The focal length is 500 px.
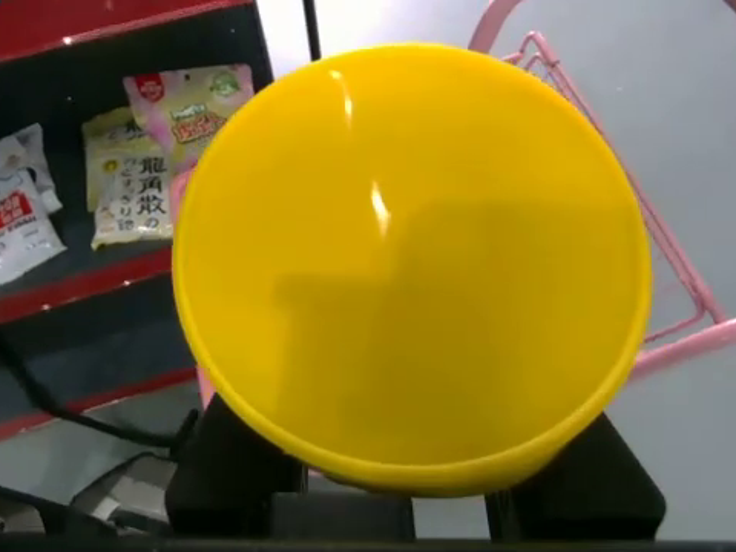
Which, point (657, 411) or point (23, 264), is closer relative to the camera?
point (23, 264)

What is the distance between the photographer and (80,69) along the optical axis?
0.803m

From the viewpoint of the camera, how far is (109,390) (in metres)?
1.114

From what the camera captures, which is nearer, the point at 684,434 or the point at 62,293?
the point at 62,293

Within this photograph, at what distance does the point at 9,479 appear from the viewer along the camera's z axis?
1.113 metres

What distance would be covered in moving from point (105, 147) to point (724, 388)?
1368mm

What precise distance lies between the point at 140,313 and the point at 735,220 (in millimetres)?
1504

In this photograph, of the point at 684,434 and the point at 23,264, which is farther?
the point at 684,434

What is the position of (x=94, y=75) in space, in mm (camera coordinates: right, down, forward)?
(-451, -330, 818)

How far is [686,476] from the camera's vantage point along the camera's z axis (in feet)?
3.666

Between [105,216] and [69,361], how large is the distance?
0.526 meters

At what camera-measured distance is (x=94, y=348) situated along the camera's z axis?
1.133 m

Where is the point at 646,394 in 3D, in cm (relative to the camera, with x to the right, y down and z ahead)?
(62.5, 26.8, 116.2)

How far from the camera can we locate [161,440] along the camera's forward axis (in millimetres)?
1149

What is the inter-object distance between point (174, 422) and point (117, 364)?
0.615 feet

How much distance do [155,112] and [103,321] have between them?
2.146ft

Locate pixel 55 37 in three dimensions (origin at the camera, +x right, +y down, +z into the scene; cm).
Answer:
(-26.7, -20.5, 42.3)

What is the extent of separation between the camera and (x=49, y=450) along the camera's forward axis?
1.136m

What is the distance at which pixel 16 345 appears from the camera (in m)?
1.130

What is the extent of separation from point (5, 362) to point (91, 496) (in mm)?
440

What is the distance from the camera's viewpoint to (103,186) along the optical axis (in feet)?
2.607
